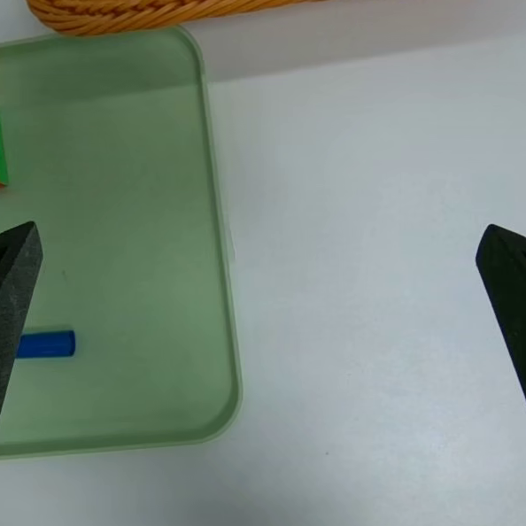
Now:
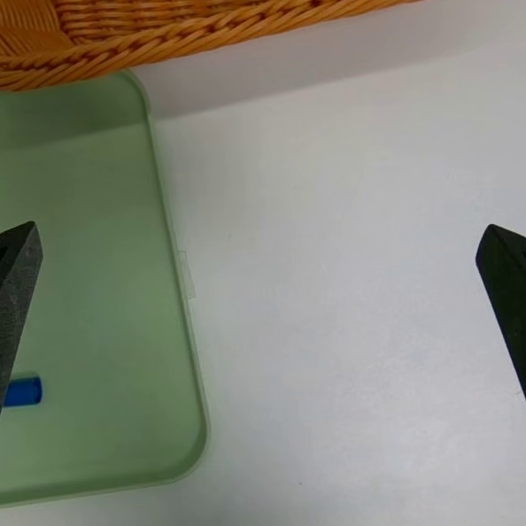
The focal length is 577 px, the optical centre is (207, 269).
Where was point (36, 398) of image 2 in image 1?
[70, 351]
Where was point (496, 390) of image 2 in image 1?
hidden
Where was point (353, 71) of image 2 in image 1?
[408, 46]
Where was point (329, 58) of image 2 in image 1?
[385, 31]
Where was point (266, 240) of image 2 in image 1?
[309, 208]
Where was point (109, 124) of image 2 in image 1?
[161, 83]
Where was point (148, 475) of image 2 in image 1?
[175, 435]
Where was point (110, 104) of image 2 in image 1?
[163, 64]
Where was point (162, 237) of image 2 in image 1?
[206, 199]
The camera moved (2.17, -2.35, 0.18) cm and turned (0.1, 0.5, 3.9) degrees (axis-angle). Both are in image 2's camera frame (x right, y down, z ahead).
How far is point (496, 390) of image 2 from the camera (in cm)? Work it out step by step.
Match in image 1: hidden, so can't triangulate
Depth ≈ 35.1 cm
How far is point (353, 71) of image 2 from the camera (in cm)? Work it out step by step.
Match in image 1: (408, 46)
Lens distortion: small
Without the rotation = (408, 46) rotated by (-0.1, -0.5, -3.9) degrees = (387, 35)
Parallax in y = 35 - 71 = -36 px
Pixels from centre = 35 - 269 = -234 px
Depth = (focal length × move down - pixels from centre × move ahead) / parallax = (577 × (-2.35) - (-234) × 0.18) / (-36) = (-1355.95 - (-42.12)) / (-36) = -1313.83 / (-36) = 36.5 cm
